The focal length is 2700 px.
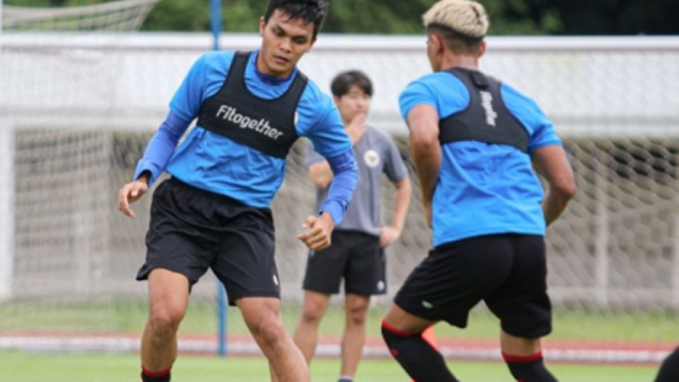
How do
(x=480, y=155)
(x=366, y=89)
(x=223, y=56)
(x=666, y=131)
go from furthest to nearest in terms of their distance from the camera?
(x=666, y=131) > (x=366, y=89) > (x=223, y=56) > (x=480, y=155)

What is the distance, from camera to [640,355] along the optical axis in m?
27.9

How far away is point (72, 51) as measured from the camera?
29.7 m

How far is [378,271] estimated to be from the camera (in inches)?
770

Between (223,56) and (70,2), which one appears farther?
(70,2)

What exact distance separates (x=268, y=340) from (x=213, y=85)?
121cm

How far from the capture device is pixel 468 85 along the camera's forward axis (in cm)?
1056

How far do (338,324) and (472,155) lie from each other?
28.6 m

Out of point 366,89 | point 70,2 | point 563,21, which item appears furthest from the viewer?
point 563,21

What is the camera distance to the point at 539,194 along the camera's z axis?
418 inches

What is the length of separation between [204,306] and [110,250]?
3.26 metres

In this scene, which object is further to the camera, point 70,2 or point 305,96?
point 70,2

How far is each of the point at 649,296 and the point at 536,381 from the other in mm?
27524

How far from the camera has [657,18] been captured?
195 feet

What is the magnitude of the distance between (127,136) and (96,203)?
7.22ft

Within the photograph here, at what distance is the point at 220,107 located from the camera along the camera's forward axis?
476 inches

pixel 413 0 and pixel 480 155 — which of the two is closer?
pixel 480 155

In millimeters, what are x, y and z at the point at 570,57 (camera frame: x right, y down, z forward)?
(2671, -1542, 31269)

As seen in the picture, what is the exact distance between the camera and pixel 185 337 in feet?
106

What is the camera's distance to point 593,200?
36.0m

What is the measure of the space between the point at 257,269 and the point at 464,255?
200cm

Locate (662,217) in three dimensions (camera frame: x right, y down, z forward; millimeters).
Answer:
(4231, 354, 35435)

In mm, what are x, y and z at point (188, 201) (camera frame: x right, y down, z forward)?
(-680, 49, 12153)
